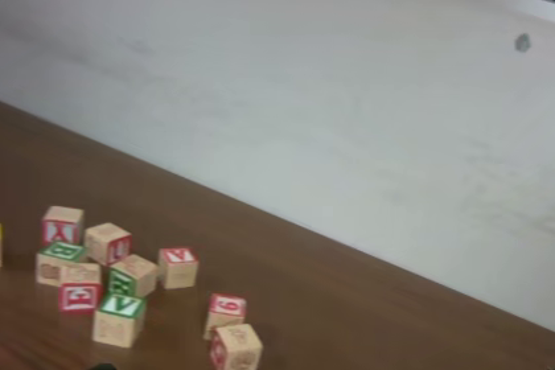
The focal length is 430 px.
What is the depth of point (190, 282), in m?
0.45
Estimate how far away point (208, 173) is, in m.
0.70
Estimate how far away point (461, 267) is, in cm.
63.0
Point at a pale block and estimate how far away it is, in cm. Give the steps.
Position in the image: (237, 345)
Edge pixels: (210, 355), (260, 344)
Size in pixels = √((260 − 210)² + (355 − 344)²) = 51 px
Physical size ≈ 4.5 cm
Distance = focal length × physical size / size in pixels = 430 × 4.5 / 51 = 37.9 cm
